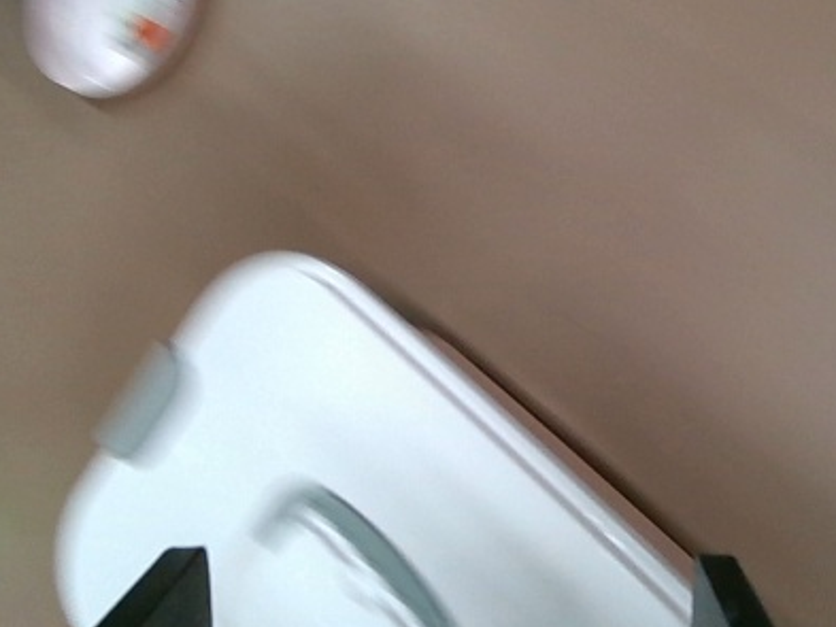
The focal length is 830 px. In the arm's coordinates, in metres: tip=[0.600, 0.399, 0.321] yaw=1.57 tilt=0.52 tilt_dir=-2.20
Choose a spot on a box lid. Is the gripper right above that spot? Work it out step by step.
Box lid: at (254, 377)
Going straight down, the gripper lands at: (736, 474)
Gap right in the picture ≈ -0.202 m
Gap up in the picture ≈ 0.054 m
Picture right, in the arm's axes = (cos(yaw), sin(yaw)) = (cos(1.57), sin(1.57)) = (0.001, 1.000)
Picture up, in the arm's axes = (-sin(yaw), cos(yaw)) = (-1.000, 0.001)
Move = gap right · picture right + gap up · picture up = -0.202 · (0.001, 1.000) + 0.054 · (-1.000, 0.001) = (-0.054, -0.202) m
New position = tip + move = (0.600, 0.399) + (-0.054, -0.202) = (0.546, 0.197) m
Distance to move = √((-0.054)² + (-0.202)²) = 0.209 m
Lined up (within 0.02 m)? 0.209 ≥ 0.02, so no
